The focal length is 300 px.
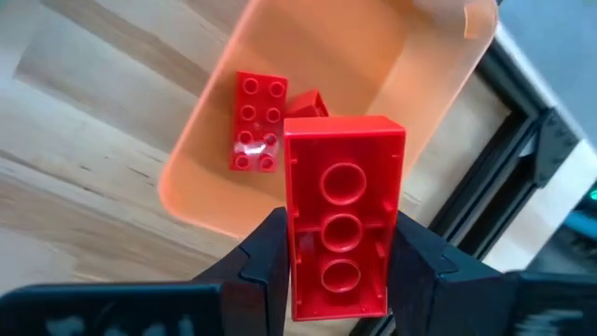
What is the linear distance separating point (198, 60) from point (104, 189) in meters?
0.11

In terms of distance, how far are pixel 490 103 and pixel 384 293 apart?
252 mm

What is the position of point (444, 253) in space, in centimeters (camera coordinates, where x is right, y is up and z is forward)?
(3.3, -2.0, 7.1)

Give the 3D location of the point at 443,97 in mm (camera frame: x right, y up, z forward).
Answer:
(86, 44, 188)

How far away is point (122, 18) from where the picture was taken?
17.3 cm

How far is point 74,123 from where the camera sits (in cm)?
18.2

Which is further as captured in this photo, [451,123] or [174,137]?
[451,123]

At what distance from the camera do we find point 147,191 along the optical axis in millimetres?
209

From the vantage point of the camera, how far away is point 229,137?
0.696 ft

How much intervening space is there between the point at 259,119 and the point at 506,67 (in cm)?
21.0

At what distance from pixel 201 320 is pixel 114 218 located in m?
0.21

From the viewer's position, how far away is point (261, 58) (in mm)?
202

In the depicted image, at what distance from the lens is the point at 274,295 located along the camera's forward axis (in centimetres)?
7.5

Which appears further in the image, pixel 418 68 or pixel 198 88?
pixel 418 68

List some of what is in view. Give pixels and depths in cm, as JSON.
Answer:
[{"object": "translucent orange plastic bin", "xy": [201, 200], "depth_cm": 18.7}]

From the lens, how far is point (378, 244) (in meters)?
0.09

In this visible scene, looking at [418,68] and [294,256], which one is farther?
[418,68]

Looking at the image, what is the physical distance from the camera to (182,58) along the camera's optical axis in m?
0.19
